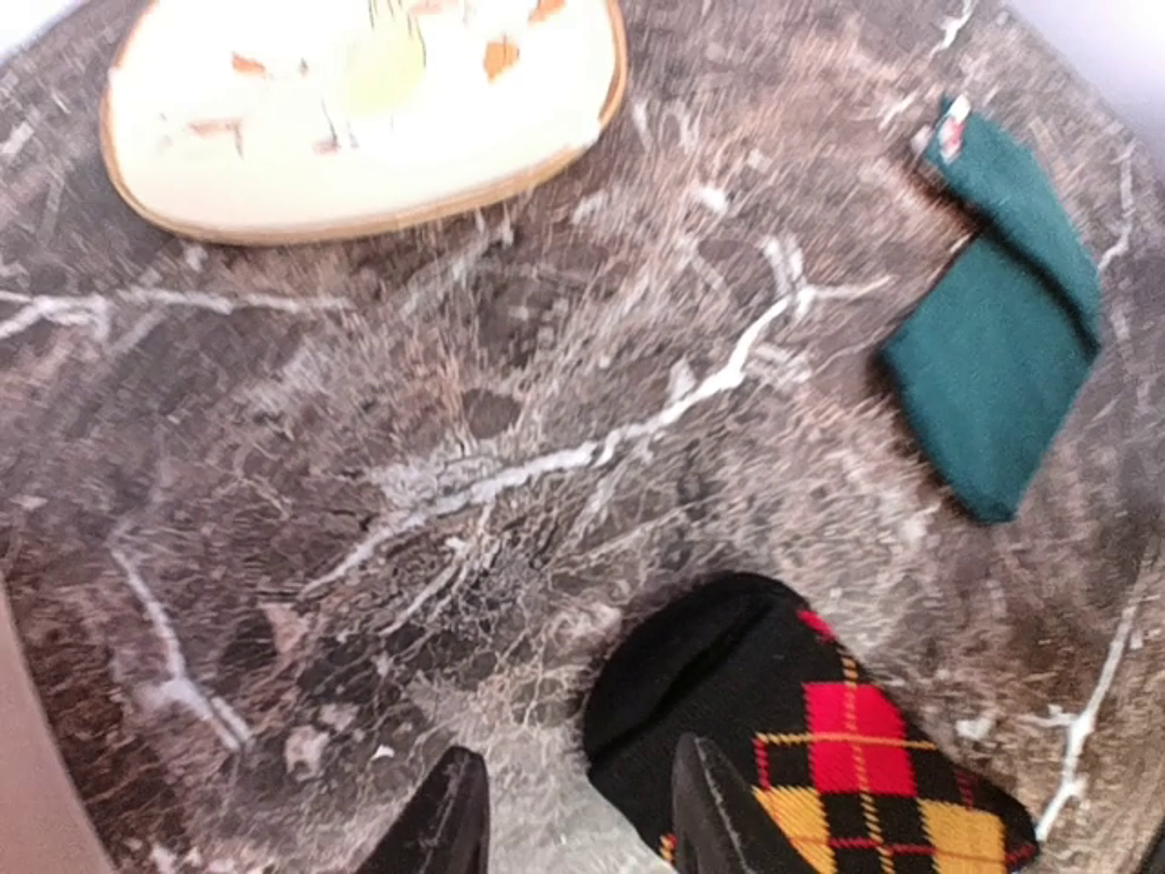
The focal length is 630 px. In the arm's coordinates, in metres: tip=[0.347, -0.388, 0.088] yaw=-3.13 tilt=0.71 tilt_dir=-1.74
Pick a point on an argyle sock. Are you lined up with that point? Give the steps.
Argyle sock: at (734, 665)
Going straight down, the gripper lands at: (536, 704)
Error right in the picture ≈ 0.050 m
Error up in the picture ≈ 0.009 m
Picture right, in the arm's axes = (cos(yaw), sin(yaw)) = (cos(-3.13), sin(-3.13)) = (-1.000, -0.012)
Picture up, in the arm's axes = (-sin(yaw), cos(yaw)) = (0.012, -1.000)
Move = error right × picture right + error up × picture up = 0.050 × (-1.000, -0.012) + 0.009 × (0.012, -1.000) = (-0.050, -0.010) m
New position = tip + move = (0.347, -0.388) + (-0.050, -0.010) = (0.297, -0.398) m
Distance to move = √((-0.050)² + (-0.010)²) = 0.051 m
Lined up (within 0.02 m)? 0.051 ≥ 0.02, so no
